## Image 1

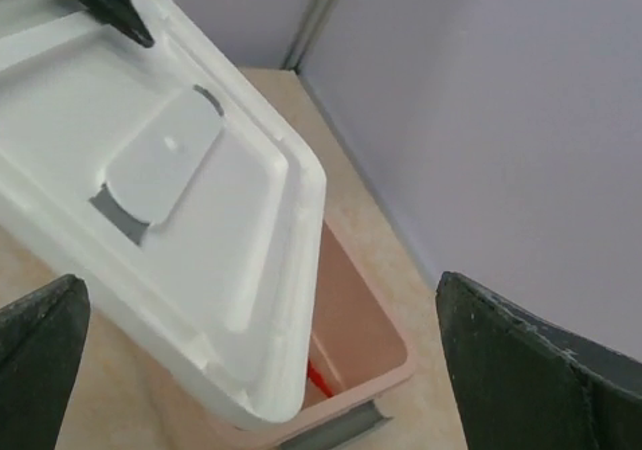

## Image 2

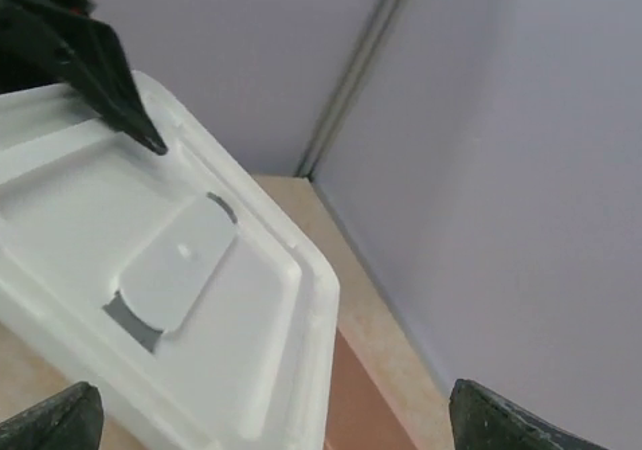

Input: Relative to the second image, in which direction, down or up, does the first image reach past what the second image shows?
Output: down
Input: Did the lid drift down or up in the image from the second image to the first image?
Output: up
